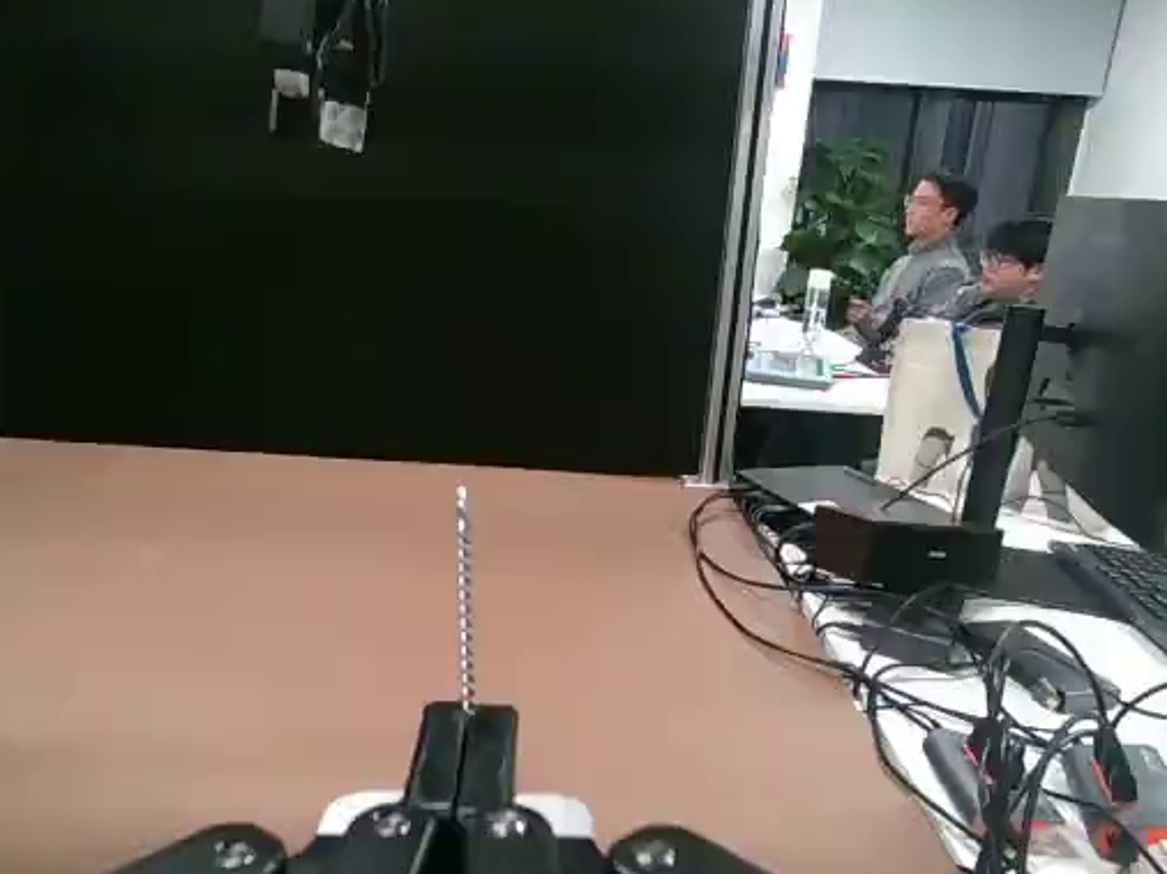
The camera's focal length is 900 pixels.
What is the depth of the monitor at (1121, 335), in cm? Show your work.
Real size ≈ 30.5 cm
Opposite edges: (1078, 492), (1159, 201)
Apparent size = √((1159 − 1078)² + (492 − 201)²) = 302 px
Distance = focal length × real size ÷ apparent size = 900 × 30.5 ÷ 302 = 90.9 cm
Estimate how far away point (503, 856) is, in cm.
10.3
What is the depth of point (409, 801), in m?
0.118
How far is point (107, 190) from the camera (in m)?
1.274
